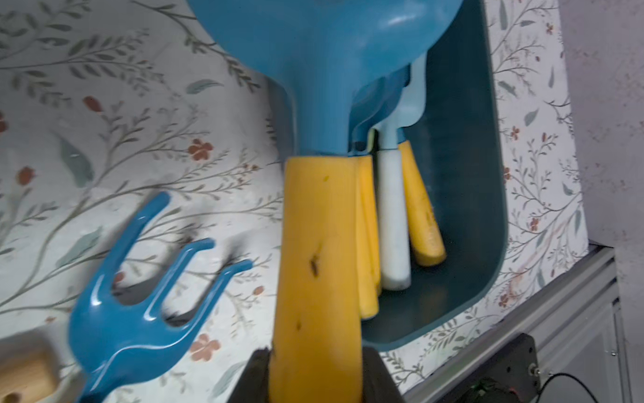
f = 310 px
* **the rake seen at column 322, row 30 distance from lens:** 0.08m
* **the surface at column 33, row 304 distance from lens:** 0.17m
* **the surface at column 187, row 110 distance from lens:** 0.19m
* **the surface at column 71, row 107 distance from lens:** 0.17m
* **the surface at column 26, row 371 distance from lens:** 0.16m
* **the surface at column 261, row 395 distance from lens:** 0.07m
* **the surface at column 587, row 98 camera range:** 0.43m
* **the surface at column 151, row 205 range from camera:** 0.19m
